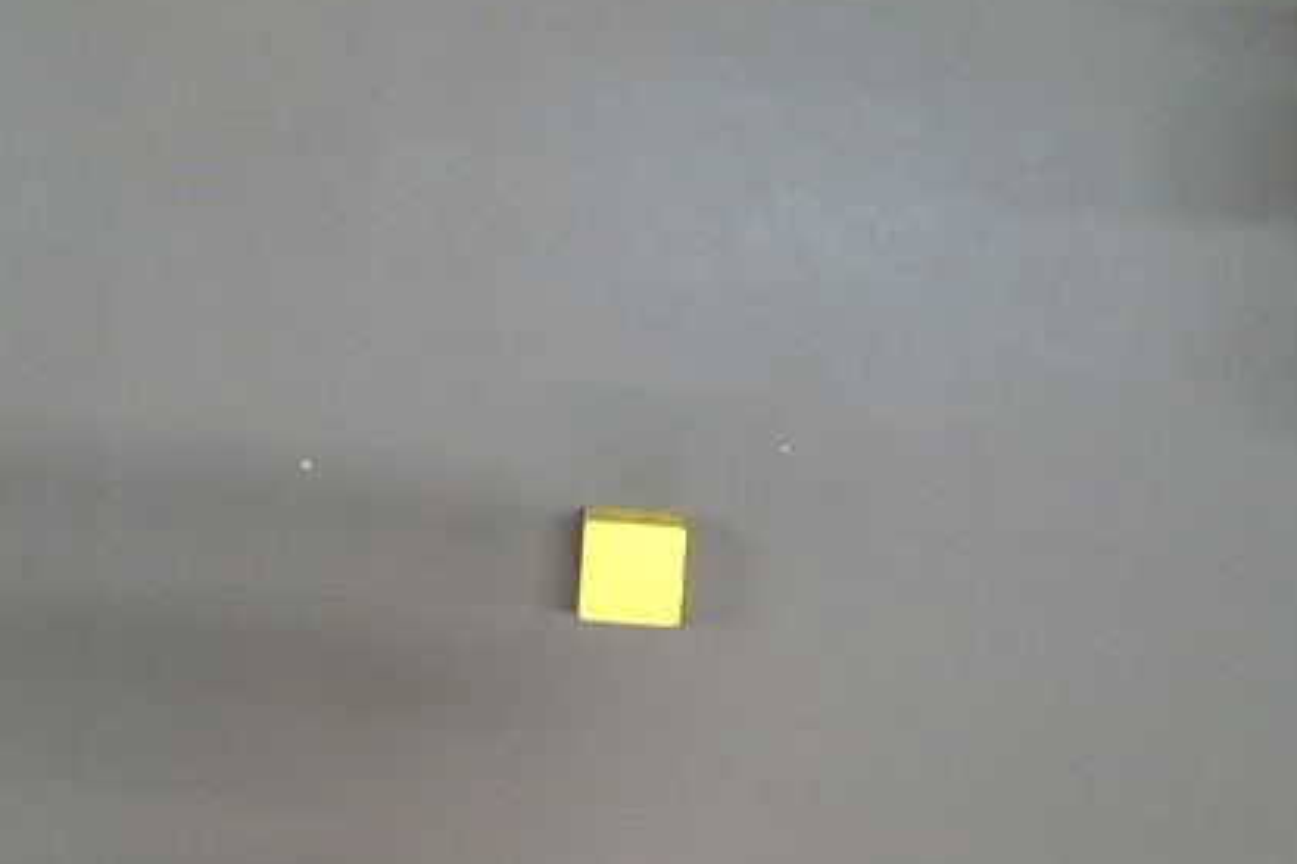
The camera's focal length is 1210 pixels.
grip width for the block at 631,569 (inches) = 2.1
the block at 631,569 depth from viewpoint (inches) = 23.0
